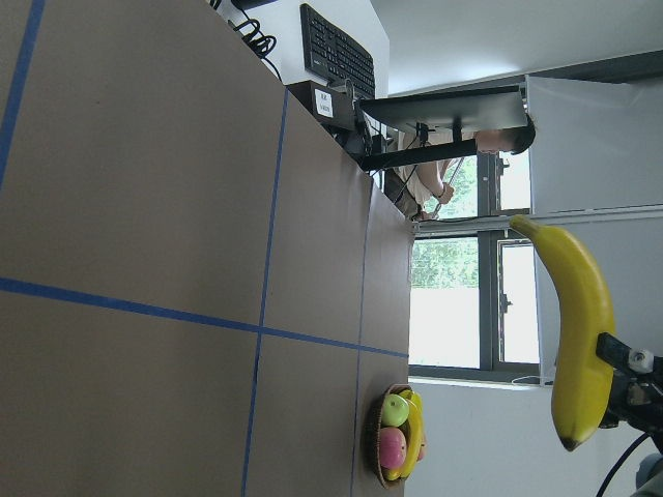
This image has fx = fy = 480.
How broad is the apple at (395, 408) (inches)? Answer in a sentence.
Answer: The width of the apple at (395, 408) is 2.4 in.
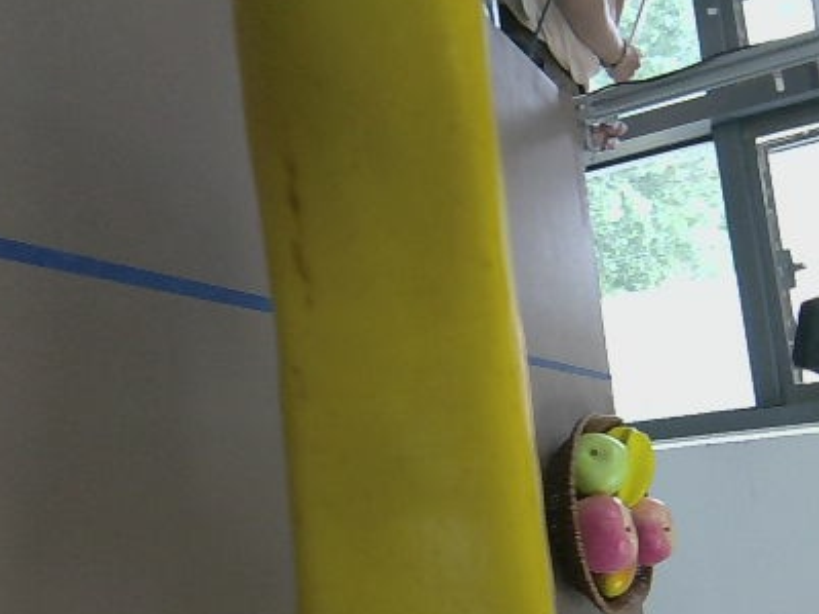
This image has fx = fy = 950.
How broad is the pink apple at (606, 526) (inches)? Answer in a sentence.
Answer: The width of the pink apple at (606, 526) is 2.2 in.
